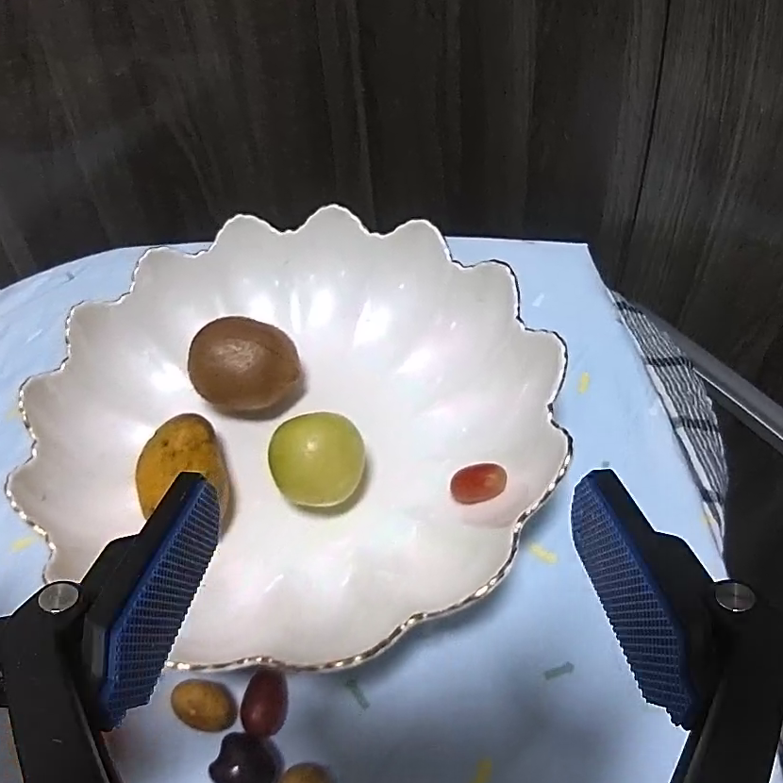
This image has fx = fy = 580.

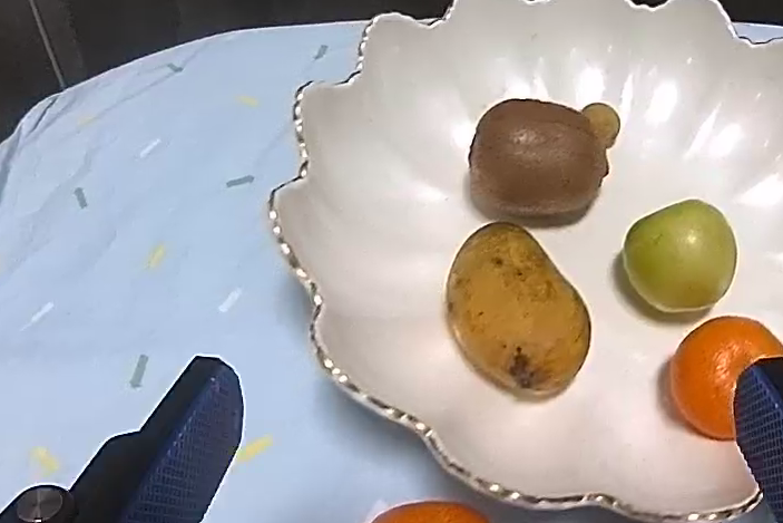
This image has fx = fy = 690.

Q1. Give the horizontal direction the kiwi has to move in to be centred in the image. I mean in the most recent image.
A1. Left

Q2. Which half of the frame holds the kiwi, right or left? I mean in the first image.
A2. Left

